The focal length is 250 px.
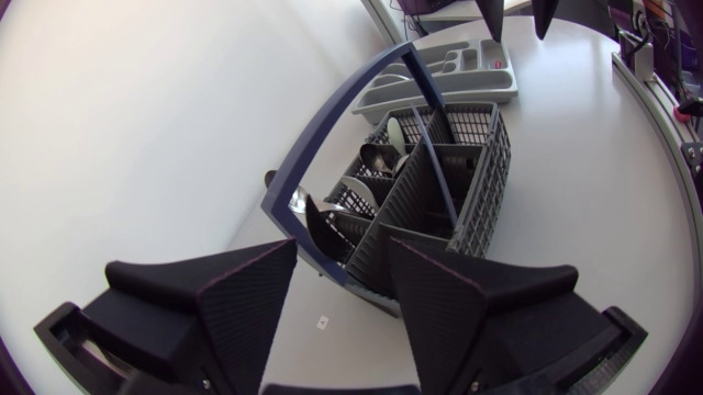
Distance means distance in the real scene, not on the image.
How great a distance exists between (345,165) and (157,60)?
1.797 ft

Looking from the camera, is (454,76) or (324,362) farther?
(454,76)

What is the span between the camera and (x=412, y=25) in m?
1.281

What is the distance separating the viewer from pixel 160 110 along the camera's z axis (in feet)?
1.537

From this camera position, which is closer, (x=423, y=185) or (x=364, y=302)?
(x=423, y=185)

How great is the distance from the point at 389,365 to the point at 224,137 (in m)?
0.618

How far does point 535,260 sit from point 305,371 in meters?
0.304

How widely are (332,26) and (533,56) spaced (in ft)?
2.767

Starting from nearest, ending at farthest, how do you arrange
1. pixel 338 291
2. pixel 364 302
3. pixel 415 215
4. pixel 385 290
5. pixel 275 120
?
pixel 385 290 < pixel 415 215 < pixel 364 302 < pixel 338 291 < pixel 275 120

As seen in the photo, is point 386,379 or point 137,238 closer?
point 386,379

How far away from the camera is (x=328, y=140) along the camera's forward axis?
0.649 meters

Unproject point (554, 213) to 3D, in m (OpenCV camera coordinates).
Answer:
(0.247, 0.040, 0.209)

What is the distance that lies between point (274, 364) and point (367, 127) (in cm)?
52.0

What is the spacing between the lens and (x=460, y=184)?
25.0cm

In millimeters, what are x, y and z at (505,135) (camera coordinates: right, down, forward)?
(184, -49, 232)

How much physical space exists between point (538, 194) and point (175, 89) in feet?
2.460

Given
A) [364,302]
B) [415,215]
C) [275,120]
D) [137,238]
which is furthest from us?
[275,120]

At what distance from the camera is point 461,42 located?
528 mm

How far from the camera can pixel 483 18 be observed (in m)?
0.165

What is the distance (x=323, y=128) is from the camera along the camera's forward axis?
0.526ft

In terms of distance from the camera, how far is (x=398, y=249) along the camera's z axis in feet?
0.314

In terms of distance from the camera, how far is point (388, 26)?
2.803 ft

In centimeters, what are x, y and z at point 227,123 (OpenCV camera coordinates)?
(-30.5, -15.0, 61.2)
